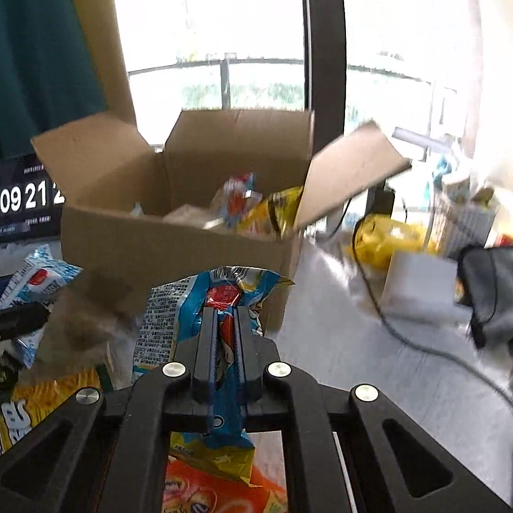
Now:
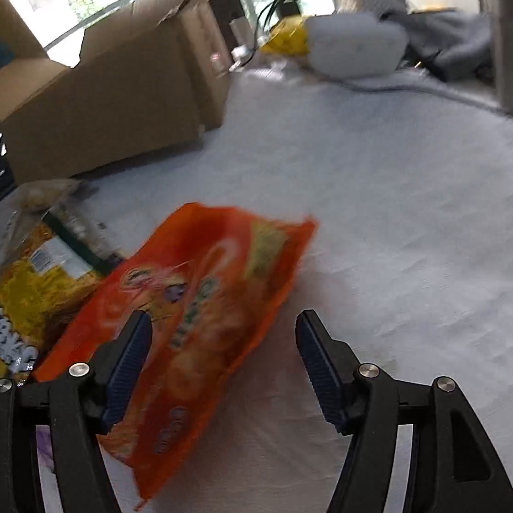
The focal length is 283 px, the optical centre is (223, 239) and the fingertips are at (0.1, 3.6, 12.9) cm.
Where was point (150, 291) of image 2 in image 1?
[178, 500]
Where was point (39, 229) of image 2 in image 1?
[89, 373]
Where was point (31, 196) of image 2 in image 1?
[80, 319]
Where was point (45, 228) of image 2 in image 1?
[95, 375]
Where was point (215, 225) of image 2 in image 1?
[246, 484]
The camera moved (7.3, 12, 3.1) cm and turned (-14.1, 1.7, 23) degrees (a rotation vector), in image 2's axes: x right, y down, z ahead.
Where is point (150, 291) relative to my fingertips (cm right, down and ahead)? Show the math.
Same point in image 1: (178, 500)
Lens distortion: too large to triangulate
Estimated depth ≈ 14.3 cm
Right of the camera ≈ -3.9 cm
Down from the camera ≈ 2.7 cm
From the fingertips = (right, down, depth) - fingertips = (-3.9, 2.7, 14.3) - (0.1, 3.6, 12.9) = (-4.0, -0.9, 1.4) cm
Between the fingers? no
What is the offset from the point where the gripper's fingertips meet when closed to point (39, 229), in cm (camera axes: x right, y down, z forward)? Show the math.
Same point in image 1: (89, 373)
Lens distortion: too large to triangulate
Estimated depth ≈ 20.2 cm
Right of the camera ≈ -15.6 cm
Down from the camera ≈ -0.9 cm
From the fingertips = (right, down, depth) - fingertips = (-15.6, -0.9, 20.2) - (0.1, 3.6, 12.9) = (-15.7, -4.5, 7.3) cm
Between the fingers? no
